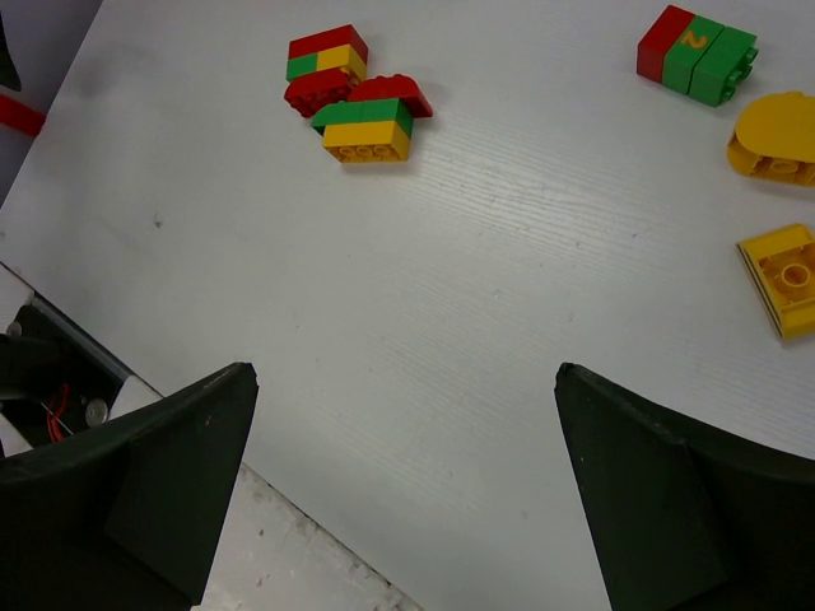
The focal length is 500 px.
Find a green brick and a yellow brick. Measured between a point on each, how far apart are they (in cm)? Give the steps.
Green brick: pixel (726, 64), depth ~ 29.5 cm
Yellow brick: pixel (344, 56), depth ~ 41.5 cm
Gap in the image plane ~ 25.0 cm
Depth gap = 41.5 - 29.5 = 12.0 cm
Distance = sqrt(gap in the image plane**2 + depth gap**2) = sqrt(25.0**2 + 12.0**2) = 27.7 cm
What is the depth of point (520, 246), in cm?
35.7
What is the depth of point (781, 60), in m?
0.312
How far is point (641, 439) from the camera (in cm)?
9.4
